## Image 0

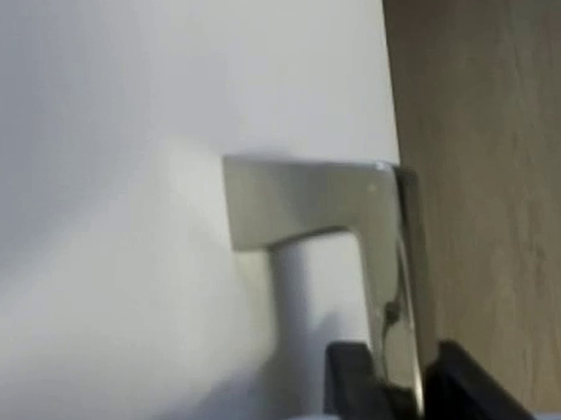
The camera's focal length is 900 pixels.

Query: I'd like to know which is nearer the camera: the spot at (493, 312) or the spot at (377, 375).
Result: The spot at (377, 375).
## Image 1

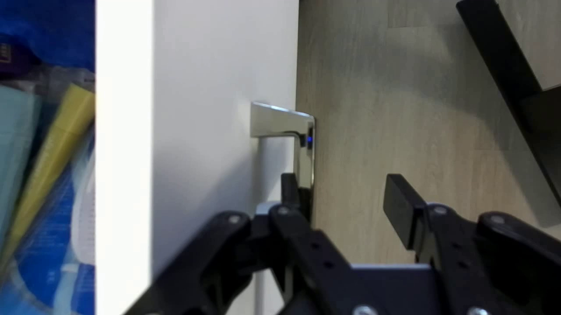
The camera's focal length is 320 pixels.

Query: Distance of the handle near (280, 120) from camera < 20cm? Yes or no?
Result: Yes.
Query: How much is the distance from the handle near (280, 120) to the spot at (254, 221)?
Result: 6.3cm.
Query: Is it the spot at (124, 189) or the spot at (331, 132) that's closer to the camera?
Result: The spot at (124, 189).
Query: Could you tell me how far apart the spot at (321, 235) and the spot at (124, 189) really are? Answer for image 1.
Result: 6.4cm.
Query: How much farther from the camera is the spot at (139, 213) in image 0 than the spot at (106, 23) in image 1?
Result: 5.9cm.
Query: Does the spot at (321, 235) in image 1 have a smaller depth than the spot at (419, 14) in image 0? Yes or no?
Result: Yes.
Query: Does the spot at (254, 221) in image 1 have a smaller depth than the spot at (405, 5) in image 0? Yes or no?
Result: Yes.
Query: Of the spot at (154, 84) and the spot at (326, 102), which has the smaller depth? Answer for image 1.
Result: The spot at (154, 84).
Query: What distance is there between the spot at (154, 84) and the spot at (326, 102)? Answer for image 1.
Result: 89.5cm.
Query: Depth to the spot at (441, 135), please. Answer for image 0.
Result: 100.4cm.
